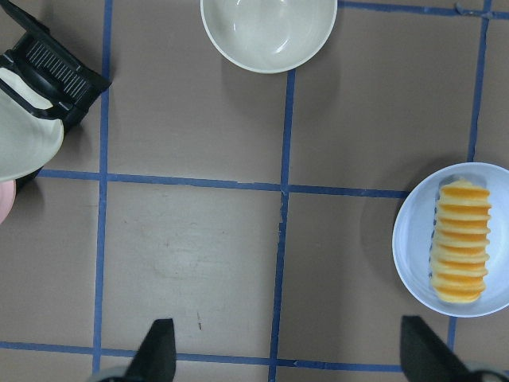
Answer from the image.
(1) how far is the bread in front of gripper along the direction its pointing
In centimeters, please.
Solution: about 29.2 cm
(2) Checking alignment with the bread: does the arm go left or right?
Solution: right
